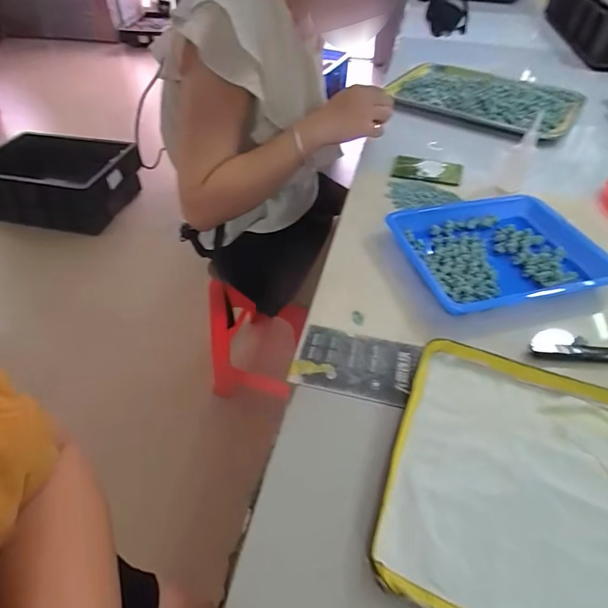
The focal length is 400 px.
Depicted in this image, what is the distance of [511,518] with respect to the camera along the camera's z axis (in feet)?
0.86

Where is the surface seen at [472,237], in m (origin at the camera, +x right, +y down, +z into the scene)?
(0.202, -0.080, 0.476)

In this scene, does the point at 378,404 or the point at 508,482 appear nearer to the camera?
the point at 508,482

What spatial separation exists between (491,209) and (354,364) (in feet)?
1.00

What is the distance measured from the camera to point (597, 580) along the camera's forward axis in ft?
0.80

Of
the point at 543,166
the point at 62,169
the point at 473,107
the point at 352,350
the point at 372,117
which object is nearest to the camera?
the point at 352,350

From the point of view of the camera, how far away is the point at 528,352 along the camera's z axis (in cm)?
36.9

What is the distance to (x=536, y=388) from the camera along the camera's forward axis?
328mm

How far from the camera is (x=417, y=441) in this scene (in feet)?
0.98

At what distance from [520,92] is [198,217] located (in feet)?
2.19

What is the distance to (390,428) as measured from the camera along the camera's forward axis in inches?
12.46

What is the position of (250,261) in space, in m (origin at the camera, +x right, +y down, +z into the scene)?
(-0.108, -0.087, 0.799)

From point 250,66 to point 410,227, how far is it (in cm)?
28.4

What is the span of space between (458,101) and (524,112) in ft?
0.39

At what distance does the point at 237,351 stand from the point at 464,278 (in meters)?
1.13

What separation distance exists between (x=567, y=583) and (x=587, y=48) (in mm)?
1218

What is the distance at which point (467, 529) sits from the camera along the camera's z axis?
26.2 cm

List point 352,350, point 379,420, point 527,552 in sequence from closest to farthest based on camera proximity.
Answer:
point 527,552, point 379,420, point 352,350

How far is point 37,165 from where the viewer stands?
1.70 m

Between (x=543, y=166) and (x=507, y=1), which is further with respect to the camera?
(x=507, y=1)

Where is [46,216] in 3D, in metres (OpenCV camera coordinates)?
(-1.130, -0.384, 1.737)

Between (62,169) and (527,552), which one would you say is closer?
(527,552)

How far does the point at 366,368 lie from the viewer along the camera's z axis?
0.35 m
